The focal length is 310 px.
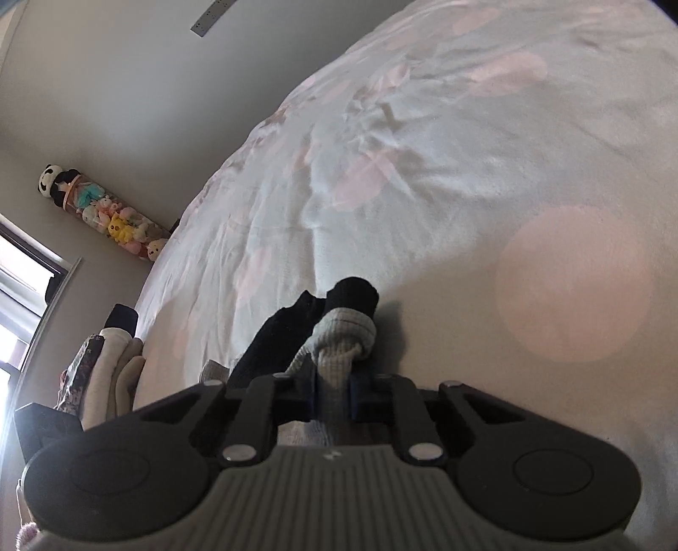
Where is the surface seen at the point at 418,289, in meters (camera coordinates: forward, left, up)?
(0.161, -0.044, -0.002)

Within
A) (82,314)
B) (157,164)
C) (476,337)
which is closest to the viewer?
(476,337)

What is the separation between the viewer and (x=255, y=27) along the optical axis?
1.149 metres

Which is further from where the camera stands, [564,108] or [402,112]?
[402,112]

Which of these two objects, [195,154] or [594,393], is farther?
[195,154]

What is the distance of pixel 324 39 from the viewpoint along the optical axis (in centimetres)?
121.4

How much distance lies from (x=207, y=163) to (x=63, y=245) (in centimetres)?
112.9

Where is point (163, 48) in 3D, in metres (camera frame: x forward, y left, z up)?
(1.153, 0.903, 1.260)

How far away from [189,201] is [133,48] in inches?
43.28

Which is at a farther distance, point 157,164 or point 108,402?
point 157,164

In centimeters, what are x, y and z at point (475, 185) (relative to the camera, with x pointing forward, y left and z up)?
(16.2, -8.1, 5.7)

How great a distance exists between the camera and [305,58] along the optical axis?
1286 mm

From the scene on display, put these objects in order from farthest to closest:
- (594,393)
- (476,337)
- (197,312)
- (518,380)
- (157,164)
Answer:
(157,164)
(197,312)
(476,337)
(518,380)
(594,393)

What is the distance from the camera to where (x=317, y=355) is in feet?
0.381

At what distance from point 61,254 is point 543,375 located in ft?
7.535

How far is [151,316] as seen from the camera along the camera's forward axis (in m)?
0.629

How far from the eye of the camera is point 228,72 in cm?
131.5

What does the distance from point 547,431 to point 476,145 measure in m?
0.177

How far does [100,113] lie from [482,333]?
2186 millimetres

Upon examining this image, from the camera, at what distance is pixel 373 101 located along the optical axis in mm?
328

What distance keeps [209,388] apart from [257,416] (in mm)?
22

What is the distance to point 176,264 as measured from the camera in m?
0.682

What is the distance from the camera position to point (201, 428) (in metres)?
0.062
